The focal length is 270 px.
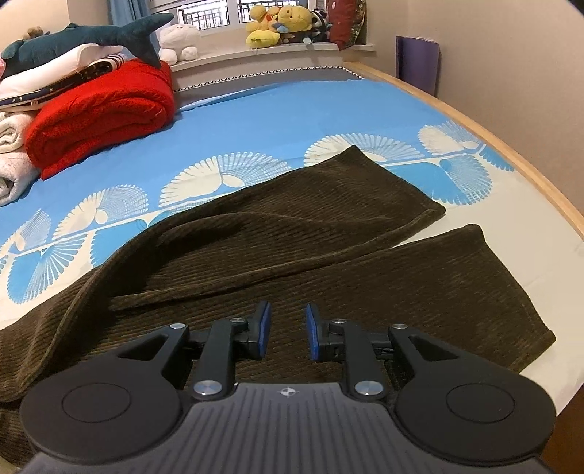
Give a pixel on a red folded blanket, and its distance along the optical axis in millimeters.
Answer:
[102, 112], 626 millimeters

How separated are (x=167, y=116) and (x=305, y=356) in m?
0.844

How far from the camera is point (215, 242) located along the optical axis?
15.16 inches

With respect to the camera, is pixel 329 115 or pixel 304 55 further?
pixel 304 55

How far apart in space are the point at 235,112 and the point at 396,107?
511 mm

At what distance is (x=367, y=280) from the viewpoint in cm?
33.1

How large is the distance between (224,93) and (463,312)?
1.077 m

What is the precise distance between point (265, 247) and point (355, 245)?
4.90 inches

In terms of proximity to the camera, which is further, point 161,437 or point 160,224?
point 160,224

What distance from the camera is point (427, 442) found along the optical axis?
0.037 metres

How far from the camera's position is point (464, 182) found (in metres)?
0.471

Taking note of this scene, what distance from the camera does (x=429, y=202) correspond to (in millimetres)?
431

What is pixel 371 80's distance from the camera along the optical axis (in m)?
0.973

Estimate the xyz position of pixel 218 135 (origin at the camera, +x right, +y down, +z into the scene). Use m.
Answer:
(-0.192, -0.297, 0.682)

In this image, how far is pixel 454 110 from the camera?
2.162ft

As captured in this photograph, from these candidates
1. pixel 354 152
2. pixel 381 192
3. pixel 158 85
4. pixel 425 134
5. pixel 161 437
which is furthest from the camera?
pixel 158 85

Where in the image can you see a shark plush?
[91,36]

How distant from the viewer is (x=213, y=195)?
1.623 ft

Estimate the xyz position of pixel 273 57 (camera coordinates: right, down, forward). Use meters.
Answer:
(-0.074, -0.911, 1.099)
